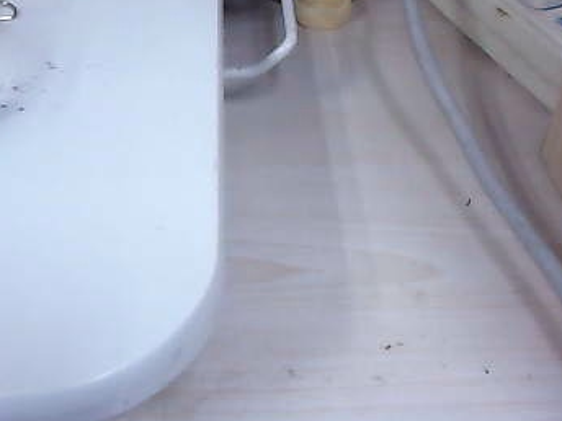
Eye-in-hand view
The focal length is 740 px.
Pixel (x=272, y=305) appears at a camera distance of 274mm.
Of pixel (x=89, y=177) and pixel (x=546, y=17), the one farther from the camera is pixel (x=546, y=17).
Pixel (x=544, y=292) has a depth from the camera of 286mm.
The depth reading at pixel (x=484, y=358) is 263mm.
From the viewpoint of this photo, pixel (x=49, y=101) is 261mm away.
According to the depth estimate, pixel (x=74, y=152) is 242mm from the camera.
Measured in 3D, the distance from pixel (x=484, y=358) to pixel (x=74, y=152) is 156mm.
